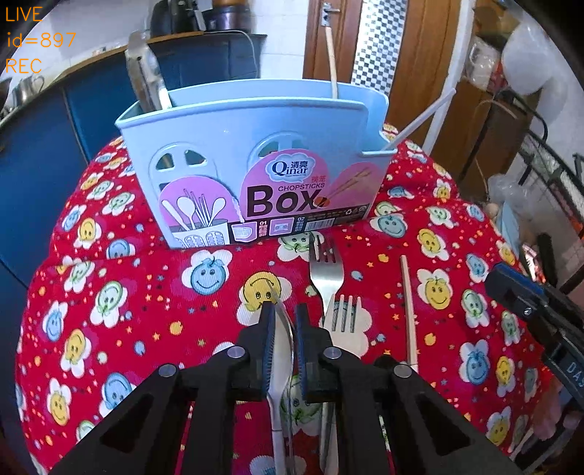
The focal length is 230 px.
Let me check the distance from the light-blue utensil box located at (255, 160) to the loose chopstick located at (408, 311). 14.1 centimetres.
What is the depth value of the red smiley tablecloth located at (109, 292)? 13.5 centimetres.
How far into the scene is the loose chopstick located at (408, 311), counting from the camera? 13.8 centimetres.
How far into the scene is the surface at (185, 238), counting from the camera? 15.8 centimetres.
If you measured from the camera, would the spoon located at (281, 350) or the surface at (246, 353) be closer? The surface at (246, 353).
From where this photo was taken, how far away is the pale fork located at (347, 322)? 13.3 centimetres.
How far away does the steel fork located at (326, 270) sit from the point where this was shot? 15.3 centimetres.
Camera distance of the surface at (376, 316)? 13.9 centimetres.
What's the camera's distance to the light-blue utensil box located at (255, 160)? 12.1 centimetres.
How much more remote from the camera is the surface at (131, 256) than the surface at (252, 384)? 9.5 centimetres.
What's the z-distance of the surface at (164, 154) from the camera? 10.4 centimetres.
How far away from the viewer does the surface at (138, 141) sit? 9.3 centimetres.
